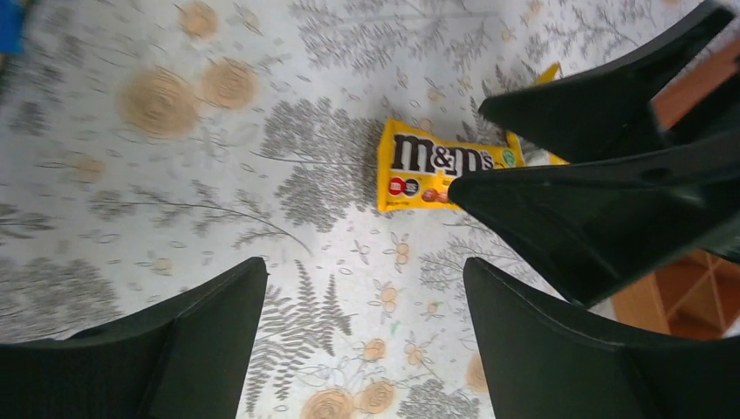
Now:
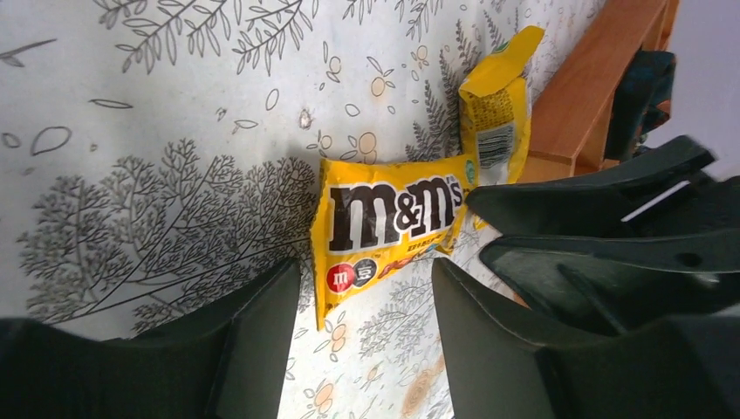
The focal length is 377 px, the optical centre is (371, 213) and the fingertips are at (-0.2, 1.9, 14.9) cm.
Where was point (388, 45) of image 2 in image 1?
[440, 73]
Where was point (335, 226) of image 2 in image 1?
[395, 155]
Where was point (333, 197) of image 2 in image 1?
[395, 140]
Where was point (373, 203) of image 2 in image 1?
[418, 146]
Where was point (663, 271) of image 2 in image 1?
[630, 191]
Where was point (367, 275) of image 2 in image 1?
[413, 189]
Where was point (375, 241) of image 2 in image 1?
[418, 168]
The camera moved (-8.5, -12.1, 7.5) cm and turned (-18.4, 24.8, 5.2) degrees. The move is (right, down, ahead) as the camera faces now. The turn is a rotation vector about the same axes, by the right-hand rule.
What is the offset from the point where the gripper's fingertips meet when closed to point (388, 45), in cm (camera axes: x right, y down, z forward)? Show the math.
Match in image 1: (440, 73)
Lens distortion: small
With the camera's turn undone = (440, 73) rotated by (18.4, -24.8, -5.2) degrees = (247, -97)
Shift in y = -97 − 45 = -142 px
Pixels from centre = -97 − 213 = -310 px
Depth = (focal length × move down − pixels from centre × move ahead) / shift = (377 × (-12.1) − (-310) × 7.5) / (-142) = (-4561.7 − (-2325)) / (-142) = -2236.7 / (-142) = 15.8 cm
Right of the camera = (x − centre x) × depth / focal length = (388 − 371) × 15.8 / 377 = 0.7 cm
Down from the camera = (y − centre y) × depth / focal length = (45 − 213) × 15.8 / 377 = -7.0 cm
Offset = (right, down, depth) − fingertips = (0.7, -7.0, 15.8) − (-0.2, 1.9, 14.9) = (0.9, -8.9, 0.9) cm
If I closed now, would that point be between the fingertips? no
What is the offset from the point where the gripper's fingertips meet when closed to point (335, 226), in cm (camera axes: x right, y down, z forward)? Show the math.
Match in image 1: (395, 155)
Lens distortion: small
With the camera's turn undone = (395, 155) rotated by (18.4, -24.8, -5.2) degrees = (203, 13)
Shift in y = 13 − 226 = -213 px
Pixels from centre = 13 − 213 = -200 px
Depth = (focal length × move down − pixels from centre × move ahead) / shift = (377 × (-12.1) − (-200) × 7.5) / (-213) = (-4561.7 − (-1500)) / (-213) = -3061.7 / (-213) = 14.4 cm
Right of the camera = (x − centre x) × depth / focal length = (335 − 371) × 14.4 / 377 = -1.4 cm
Down from the camera = (y − centre y) × depth / focal length = (226 − 213) × 14.4 / 377 = 0.5 cm
Offset = (right, down, depth) − fingertips = (-1.4, 0.5, 14.4) − (-0.2, 1.9, 14.9) = (-1.2, -1.4, -0.5) cm
If I closed now, would that point be between the fingertips? maybe
